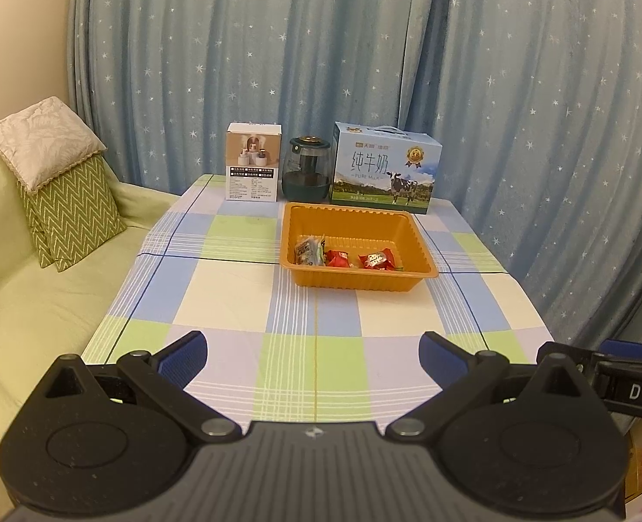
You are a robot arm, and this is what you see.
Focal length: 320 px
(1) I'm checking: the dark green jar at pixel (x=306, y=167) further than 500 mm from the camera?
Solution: Yes.
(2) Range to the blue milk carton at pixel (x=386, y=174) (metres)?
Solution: ~0.816 m.
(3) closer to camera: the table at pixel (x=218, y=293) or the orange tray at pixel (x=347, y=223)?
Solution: The table.
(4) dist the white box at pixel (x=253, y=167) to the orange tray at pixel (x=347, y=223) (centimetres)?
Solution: ~28.5 cm.
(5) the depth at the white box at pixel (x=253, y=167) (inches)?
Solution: ~30.7 in.
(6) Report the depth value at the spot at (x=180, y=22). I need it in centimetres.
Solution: ~90.3 cm.
